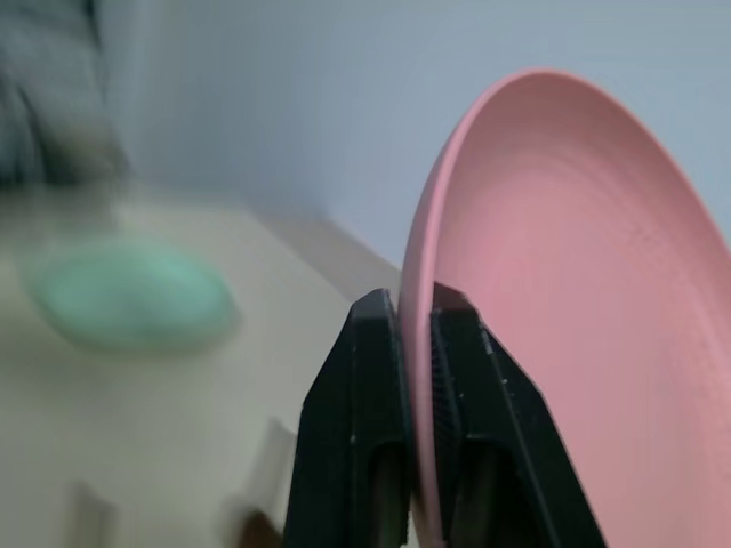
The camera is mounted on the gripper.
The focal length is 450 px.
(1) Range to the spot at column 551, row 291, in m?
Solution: 0.145 m
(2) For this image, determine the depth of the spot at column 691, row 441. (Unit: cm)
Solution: 16.8 cm
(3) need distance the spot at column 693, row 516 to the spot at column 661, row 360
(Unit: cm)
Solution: 5.4 cm
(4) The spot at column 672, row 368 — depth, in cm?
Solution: 17.6 cm
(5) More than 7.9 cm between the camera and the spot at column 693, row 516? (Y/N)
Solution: Y
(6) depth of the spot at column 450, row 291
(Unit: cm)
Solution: 7.8 cm
